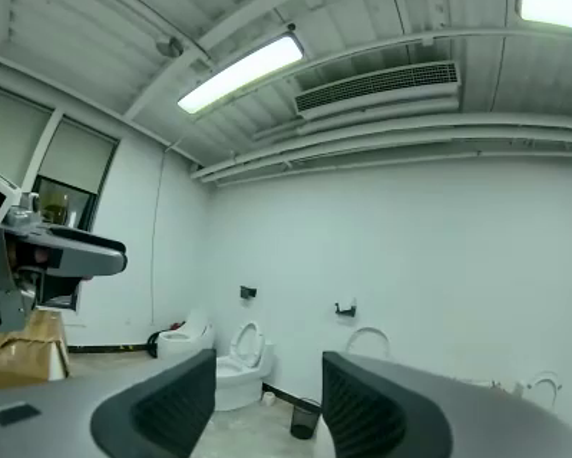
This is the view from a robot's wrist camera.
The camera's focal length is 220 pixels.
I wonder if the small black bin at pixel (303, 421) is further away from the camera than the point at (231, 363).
No
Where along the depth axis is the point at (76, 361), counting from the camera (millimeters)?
Maybe 1267 mm.
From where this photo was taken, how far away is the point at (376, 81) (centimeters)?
The camera is 148.4 cm from the point at (376, 81).
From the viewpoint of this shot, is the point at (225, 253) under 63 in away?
No
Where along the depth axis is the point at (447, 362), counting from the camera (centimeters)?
About 138.1 cm.
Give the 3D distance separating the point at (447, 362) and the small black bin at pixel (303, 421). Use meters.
Just about 1.257 m.
